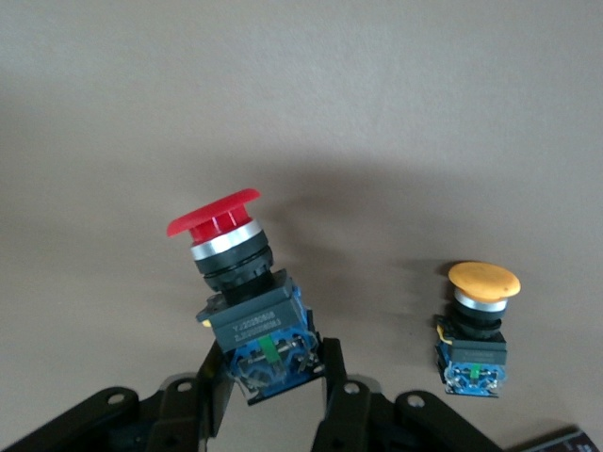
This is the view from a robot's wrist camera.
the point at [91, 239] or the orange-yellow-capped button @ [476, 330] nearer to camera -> the orange-yellow-capped button @ [476, 330]
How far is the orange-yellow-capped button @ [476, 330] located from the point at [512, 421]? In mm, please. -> 102 millimeters
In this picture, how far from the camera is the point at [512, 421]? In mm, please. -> 260 millimeters
